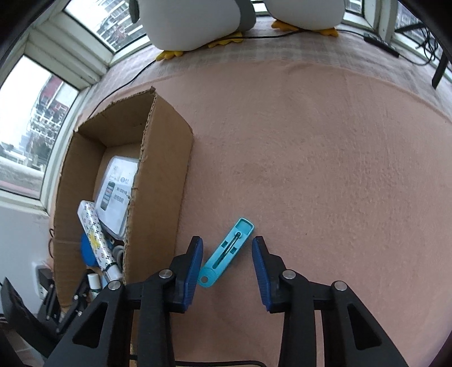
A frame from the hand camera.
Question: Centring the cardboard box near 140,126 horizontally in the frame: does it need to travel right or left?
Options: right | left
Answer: right

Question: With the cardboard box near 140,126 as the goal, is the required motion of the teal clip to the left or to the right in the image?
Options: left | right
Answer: left

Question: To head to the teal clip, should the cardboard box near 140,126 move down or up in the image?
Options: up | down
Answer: down

